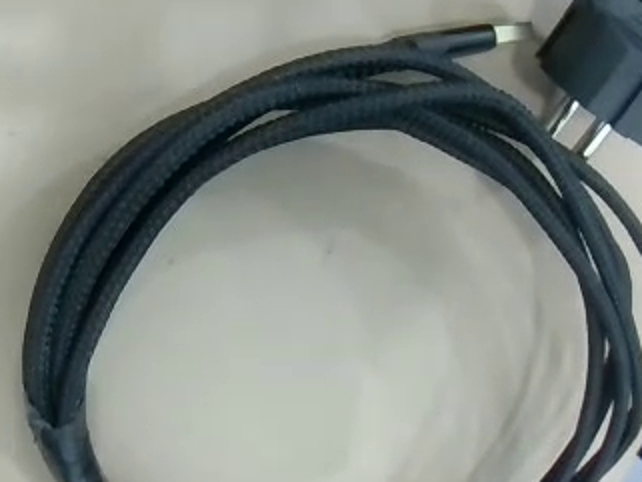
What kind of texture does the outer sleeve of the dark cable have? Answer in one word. Braided
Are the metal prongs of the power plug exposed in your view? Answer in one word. Yes
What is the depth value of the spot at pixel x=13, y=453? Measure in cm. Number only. 15.2
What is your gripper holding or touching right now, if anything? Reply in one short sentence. No gripper is visible in the view, so I can't see it holding or touching anything.
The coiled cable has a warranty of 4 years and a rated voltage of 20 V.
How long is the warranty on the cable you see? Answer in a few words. 4 years
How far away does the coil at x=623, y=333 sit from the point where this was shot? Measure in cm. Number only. 17.4
